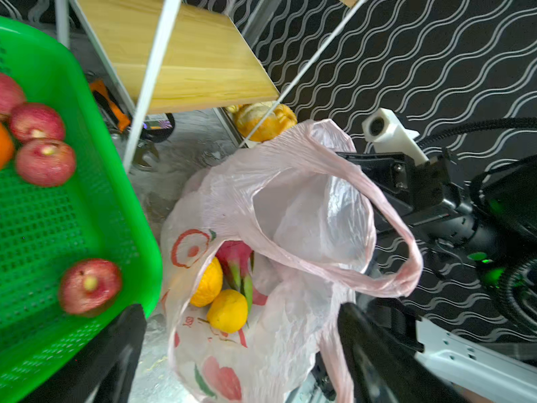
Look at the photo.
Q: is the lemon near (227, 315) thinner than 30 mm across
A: nope
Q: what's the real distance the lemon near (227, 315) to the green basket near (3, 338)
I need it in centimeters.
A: 23.3 cm
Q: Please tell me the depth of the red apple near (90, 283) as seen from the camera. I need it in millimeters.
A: 242 mm
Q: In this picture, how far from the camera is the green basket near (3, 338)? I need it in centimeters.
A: 22.5 cm
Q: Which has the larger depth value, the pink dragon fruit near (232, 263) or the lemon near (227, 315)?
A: the pink dragon fruit
